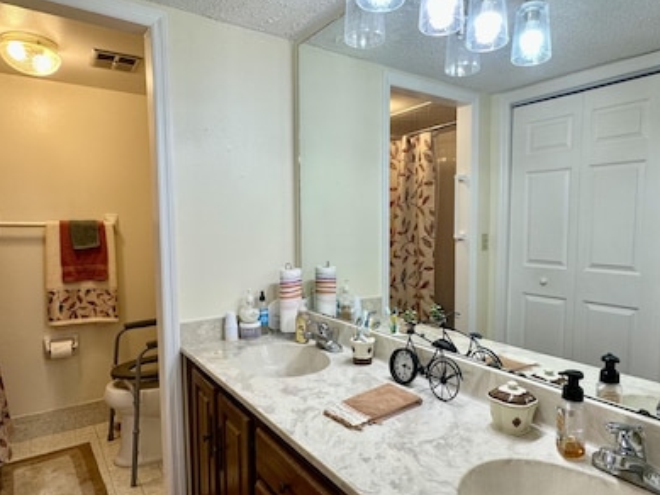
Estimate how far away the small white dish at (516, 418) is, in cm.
102.8
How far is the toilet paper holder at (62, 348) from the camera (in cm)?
261.7
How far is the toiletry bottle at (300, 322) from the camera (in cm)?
191.9
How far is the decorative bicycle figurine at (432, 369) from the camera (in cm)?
135.6
